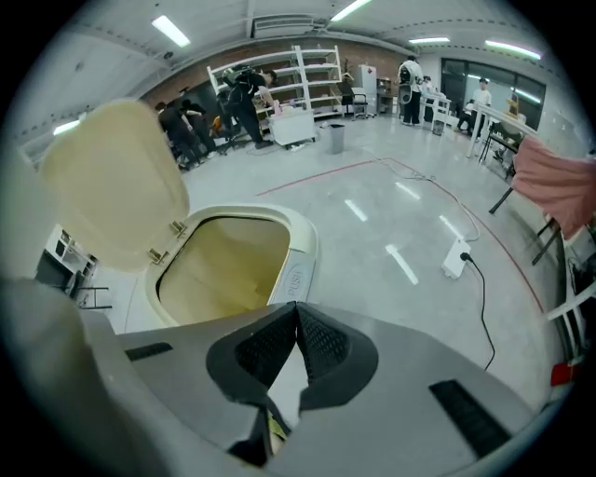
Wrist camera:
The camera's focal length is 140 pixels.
When the point at (199, 237) and the point at (299, 234) are compared by camera distance, the farther is the point at (199, 237).
The point at (382, 293) lies at roughly 427 millimeters from the camera.
Depth-wise, of the point at (366, 248) and the point at (285, 158), the nearer is the point at (366, 248).
The depth of the point at (369, 246) exceeds that of the point at (177, 245) by 352 millimeters.
Straight-line distance, the point at (369, 246) to the point at (199, 237): 589 millimeters.
